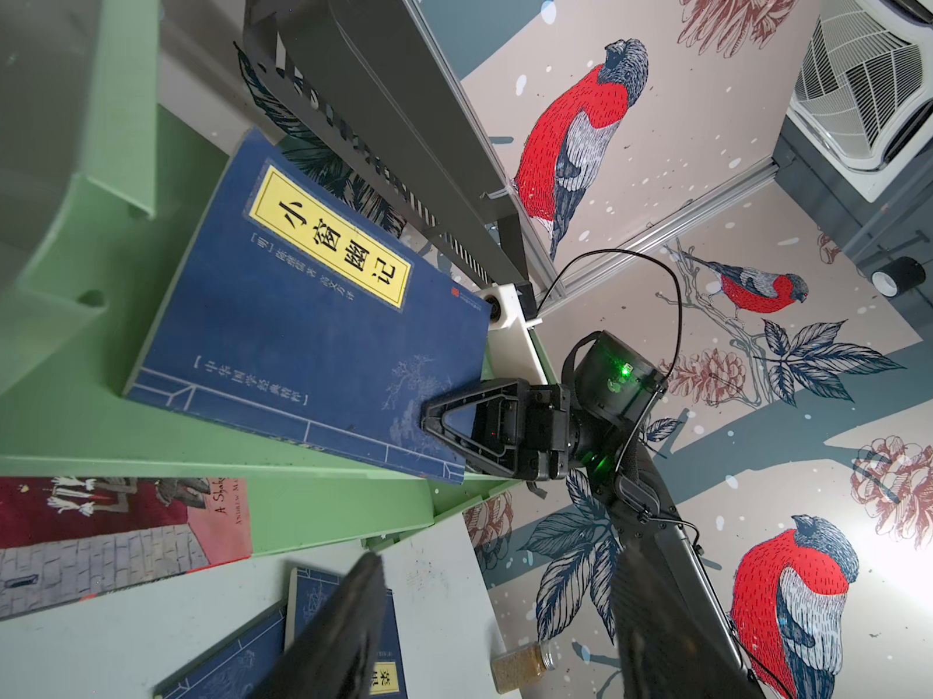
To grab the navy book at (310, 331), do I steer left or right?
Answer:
left
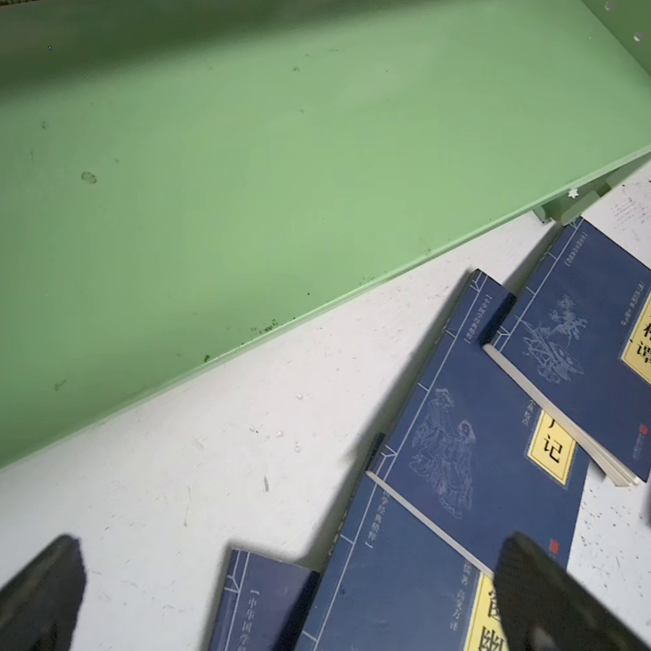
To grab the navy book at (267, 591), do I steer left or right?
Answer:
left
